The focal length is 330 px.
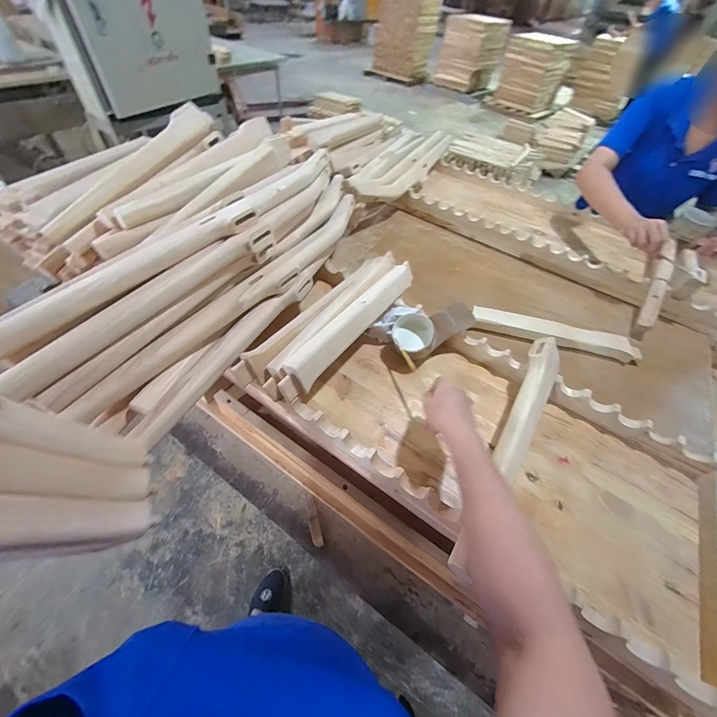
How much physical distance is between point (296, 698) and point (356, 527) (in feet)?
1.21

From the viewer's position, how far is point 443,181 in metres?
1.20

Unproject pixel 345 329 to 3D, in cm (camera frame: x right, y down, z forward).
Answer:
(-2.3, -5.1, 57.4)

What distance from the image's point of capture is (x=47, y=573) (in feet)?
3.71

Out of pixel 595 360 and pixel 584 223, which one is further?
pixel 584 223

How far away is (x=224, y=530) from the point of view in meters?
1.26

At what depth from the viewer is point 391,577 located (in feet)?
1.94

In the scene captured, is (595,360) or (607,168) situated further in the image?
(607,168)

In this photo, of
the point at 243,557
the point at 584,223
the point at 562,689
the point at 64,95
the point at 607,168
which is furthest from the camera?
the point at 64,95

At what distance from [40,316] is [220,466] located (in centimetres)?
41.1

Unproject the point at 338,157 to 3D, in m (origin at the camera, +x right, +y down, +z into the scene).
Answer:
(-0.073, -0.734, 1.188)

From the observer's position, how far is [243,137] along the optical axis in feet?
2.47

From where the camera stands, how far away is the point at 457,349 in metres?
0.67

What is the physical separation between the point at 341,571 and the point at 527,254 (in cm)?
92.3

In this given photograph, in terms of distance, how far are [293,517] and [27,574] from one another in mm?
1203

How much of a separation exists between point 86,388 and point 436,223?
1.01 meters

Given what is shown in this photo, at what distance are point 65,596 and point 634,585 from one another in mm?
1580

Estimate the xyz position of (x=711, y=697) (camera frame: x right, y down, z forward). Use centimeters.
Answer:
(36.7, 35.1, 33.8)

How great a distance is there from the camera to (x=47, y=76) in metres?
1.61

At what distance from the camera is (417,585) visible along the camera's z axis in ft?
1.92

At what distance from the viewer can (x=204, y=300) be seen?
0.55m

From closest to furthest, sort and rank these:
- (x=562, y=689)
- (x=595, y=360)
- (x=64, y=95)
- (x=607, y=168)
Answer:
1. (x=562, y=689)
2. (x=595, y=360)
3. (x=607, y=168)
4. (x=64, y=95)

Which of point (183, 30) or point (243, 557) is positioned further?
point (183, 30)
